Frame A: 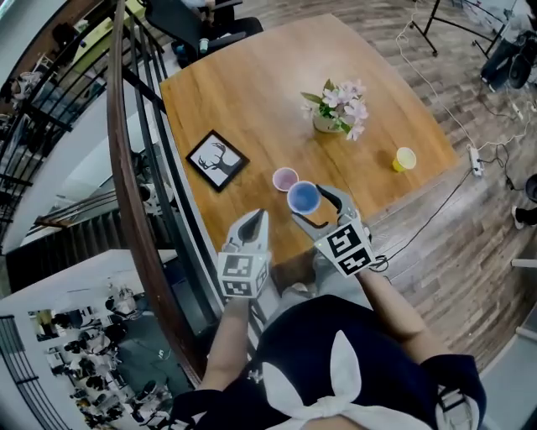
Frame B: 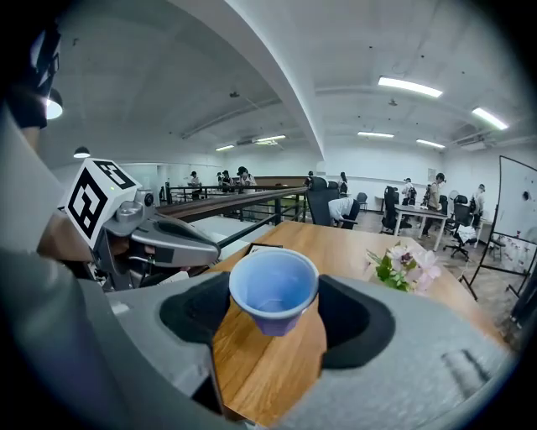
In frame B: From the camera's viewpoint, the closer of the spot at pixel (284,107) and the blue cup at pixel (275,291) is the blue cup at pixel (275,291).
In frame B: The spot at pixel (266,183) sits 6.32 meters from the camera.
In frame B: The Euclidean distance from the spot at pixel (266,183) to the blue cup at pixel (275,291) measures 6.39 meters.
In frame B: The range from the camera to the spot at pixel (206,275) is 0.07 meters.
